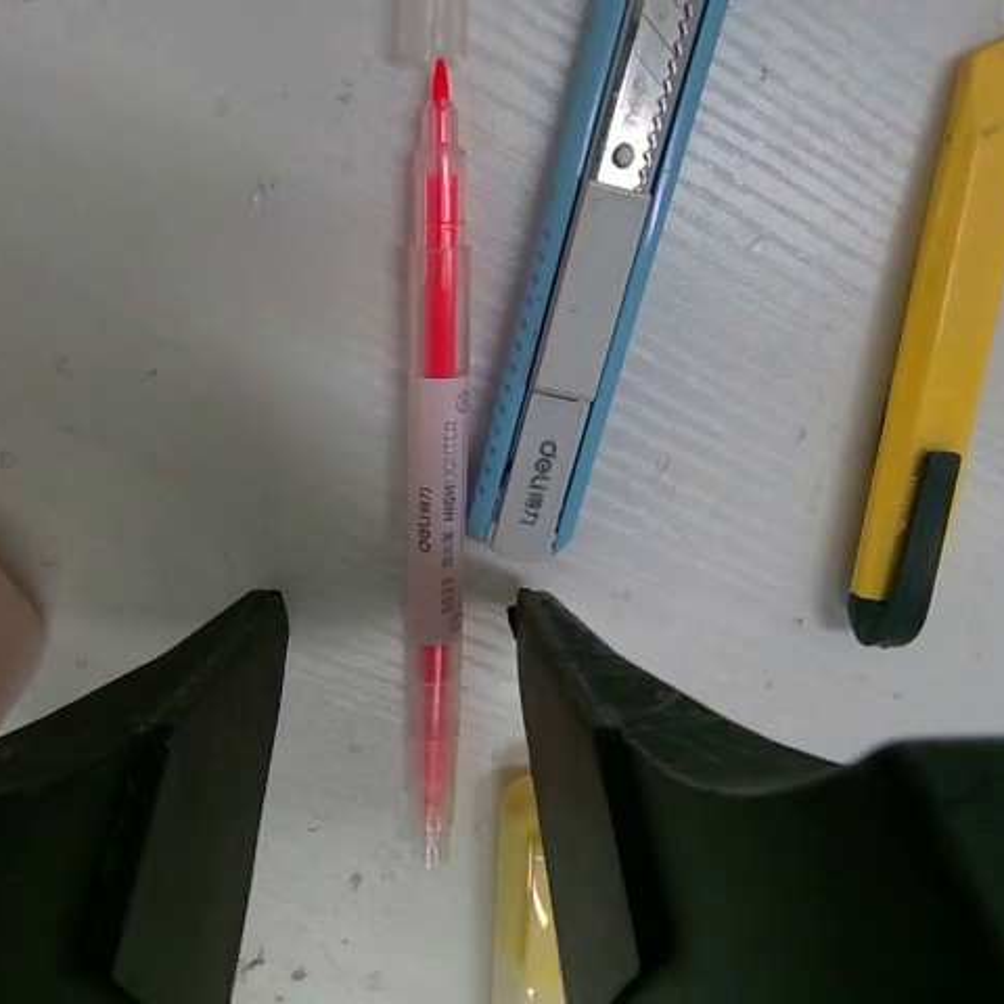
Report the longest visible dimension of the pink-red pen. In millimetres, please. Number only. 153
